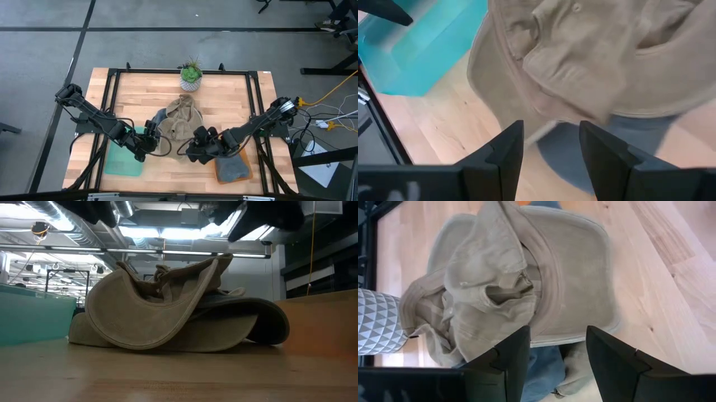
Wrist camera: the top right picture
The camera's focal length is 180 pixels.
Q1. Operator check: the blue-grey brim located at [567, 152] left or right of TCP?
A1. right

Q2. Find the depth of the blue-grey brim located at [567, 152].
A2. 18.8cm

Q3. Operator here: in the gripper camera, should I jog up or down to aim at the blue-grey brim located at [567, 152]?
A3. down

